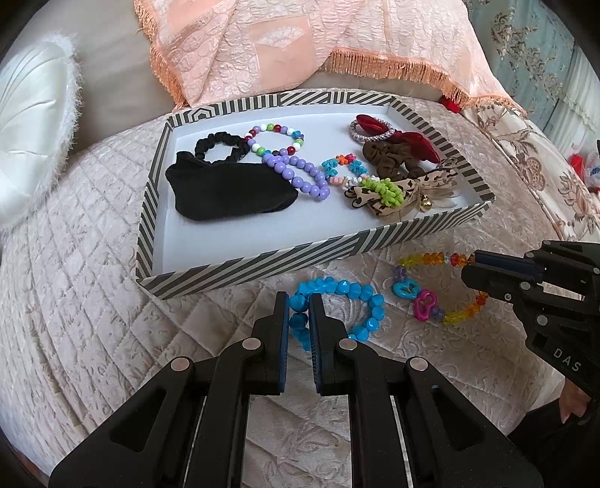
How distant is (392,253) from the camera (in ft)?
0.58

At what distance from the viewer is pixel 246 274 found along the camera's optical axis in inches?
5.81

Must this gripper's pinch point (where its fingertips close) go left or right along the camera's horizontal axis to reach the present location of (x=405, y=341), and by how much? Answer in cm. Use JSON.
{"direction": "right", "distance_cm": 7.5}

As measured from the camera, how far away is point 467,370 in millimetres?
120

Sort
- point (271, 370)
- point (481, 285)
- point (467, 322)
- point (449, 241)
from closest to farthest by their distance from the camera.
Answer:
point (271, 370) → point (481, 285) → point (467, 322) → point (449, 241)

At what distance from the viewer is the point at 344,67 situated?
32.5cm

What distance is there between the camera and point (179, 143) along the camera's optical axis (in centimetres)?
24.5

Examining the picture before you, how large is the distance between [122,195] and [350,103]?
1.074 feet

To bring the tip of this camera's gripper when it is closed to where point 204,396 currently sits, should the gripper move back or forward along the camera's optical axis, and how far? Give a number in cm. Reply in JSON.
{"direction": "back", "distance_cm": 6.6}

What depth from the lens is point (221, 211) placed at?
6.72 inches

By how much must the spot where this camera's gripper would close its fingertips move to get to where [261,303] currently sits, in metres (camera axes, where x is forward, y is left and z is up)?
(0.022, 0.024, -0.004)

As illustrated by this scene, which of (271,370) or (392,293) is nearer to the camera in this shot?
(271,370)

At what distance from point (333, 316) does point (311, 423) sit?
73mm

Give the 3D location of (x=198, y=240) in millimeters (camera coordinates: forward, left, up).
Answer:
(174, 78, 5)

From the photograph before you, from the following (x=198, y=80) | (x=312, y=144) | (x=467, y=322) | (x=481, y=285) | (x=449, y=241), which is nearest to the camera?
(x=481, y=285)

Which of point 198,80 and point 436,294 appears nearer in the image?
point 436,294

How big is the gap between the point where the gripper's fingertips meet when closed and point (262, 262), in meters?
0.03

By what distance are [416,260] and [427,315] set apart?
0.149 feet

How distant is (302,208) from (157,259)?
0.410 feet

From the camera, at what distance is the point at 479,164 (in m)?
0.27

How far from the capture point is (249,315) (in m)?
0.15

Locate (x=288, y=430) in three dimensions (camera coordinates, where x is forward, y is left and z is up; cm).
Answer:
(10.6, 0.5, -10.9)

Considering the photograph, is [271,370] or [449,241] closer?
[271,370]

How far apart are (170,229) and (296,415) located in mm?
172

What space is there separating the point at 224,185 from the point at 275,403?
0.15 m

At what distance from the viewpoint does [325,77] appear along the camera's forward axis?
346mm

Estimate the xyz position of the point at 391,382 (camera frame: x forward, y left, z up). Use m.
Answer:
(0.063, -0.032, -0.046)
